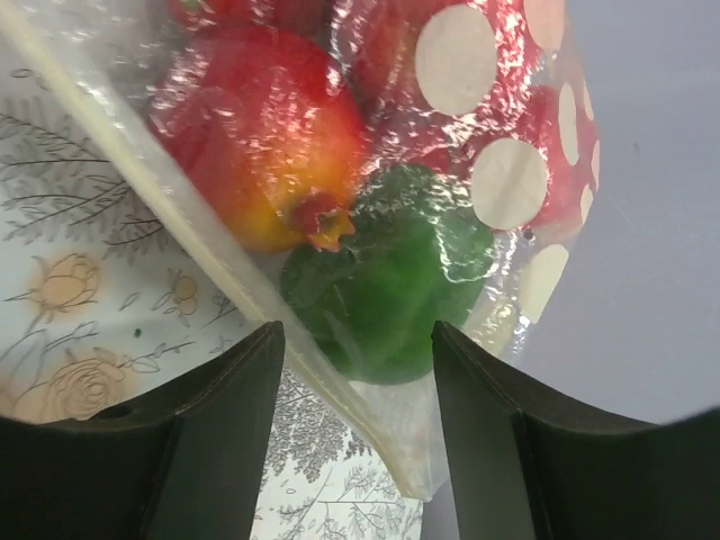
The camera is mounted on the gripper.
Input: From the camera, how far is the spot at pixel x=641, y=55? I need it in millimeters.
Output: That's 389 millimeters.
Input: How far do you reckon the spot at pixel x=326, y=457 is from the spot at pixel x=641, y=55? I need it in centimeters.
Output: It comes to 42.8 centimeters.
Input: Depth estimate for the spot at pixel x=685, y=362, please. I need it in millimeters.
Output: 365 millimeters, roughly.
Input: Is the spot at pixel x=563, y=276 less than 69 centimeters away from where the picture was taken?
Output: Yes
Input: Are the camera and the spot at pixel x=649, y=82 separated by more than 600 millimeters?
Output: No
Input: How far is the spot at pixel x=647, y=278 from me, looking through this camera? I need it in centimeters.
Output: Depth: 38.1 centimeters.
